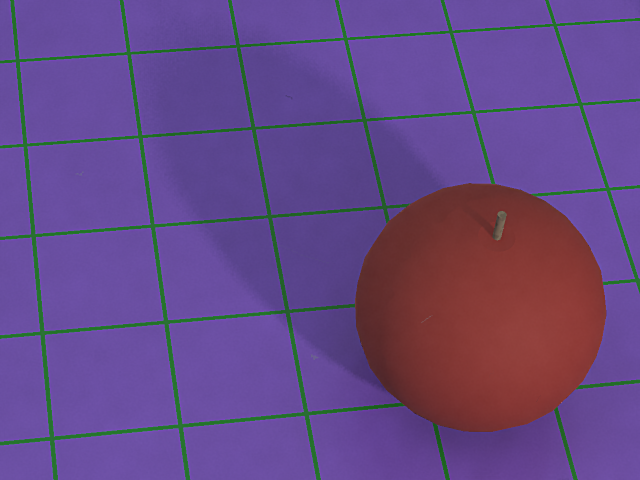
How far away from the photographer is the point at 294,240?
62.6 centimetres

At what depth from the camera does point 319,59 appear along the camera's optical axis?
2.217 ft

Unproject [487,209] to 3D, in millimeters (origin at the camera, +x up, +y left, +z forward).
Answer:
(9, -48, 553)

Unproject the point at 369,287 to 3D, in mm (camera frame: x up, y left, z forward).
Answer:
(-14, -14, 557)

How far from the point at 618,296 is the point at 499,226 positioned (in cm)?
9.7

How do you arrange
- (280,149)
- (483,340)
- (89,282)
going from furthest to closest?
(280,149), (89,282), (483,340)

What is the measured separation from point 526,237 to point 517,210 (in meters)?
0.011

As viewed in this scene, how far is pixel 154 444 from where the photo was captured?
0.575m

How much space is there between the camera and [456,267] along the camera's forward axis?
1.772 feet

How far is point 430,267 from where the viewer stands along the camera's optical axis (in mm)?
543

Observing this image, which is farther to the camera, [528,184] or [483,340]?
[528,184]

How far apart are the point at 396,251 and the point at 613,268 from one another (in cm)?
10.6

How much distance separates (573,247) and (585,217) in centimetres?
9.0

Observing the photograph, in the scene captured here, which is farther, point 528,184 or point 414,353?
point 528,184

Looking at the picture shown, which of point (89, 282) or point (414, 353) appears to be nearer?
point (414, 353)

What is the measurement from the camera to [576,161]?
2.151 ft

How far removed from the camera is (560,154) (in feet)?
2.155

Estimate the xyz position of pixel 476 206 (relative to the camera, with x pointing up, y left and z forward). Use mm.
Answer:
(10, -45, 553)

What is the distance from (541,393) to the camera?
0.548 meters

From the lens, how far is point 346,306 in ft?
2.005

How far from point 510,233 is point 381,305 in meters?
0.042

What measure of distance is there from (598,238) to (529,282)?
0.103 m

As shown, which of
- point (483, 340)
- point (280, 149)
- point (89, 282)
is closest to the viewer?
point (483, 340)
